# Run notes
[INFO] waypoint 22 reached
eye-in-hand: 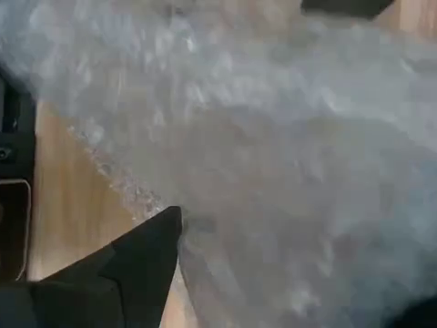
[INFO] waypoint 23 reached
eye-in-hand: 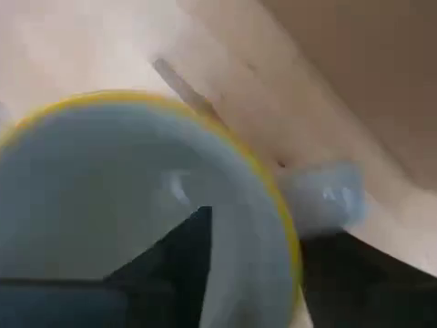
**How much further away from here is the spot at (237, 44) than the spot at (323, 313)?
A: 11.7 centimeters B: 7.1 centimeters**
A: 11.7 centimeters

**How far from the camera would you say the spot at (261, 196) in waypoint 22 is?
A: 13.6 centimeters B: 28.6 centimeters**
A: 13.6 centimeters

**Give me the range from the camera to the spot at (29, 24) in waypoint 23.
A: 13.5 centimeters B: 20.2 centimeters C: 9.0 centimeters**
B: 20.2 centimeters

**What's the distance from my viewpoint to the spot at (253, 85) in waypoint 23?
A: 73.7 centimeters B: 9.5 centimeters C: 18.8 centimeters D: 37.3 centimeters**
C: 18.8 centimeters

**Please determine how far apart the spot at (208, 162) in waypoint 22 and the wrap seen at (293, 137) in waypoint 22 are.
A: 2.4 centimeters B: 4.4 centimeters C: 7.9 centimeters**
B: 4.4 centimeters

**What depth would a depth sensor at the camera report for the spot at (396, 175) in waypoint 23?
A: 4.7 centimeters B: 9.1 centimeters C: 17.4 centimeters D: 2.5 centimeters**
C: 17.4 centimeters

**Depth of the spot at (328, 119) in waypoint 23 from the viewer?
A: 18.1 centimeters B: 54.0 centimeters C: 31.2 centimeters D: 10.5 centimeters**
A: 18.1 centimeters

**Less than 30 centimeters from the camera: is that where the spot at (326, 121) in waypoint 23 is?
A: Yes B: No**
A: Yes

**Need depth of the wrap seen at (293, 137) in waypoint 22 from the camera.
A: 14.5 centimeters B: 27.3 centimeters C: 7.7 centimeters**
A: 14.5 centimeters

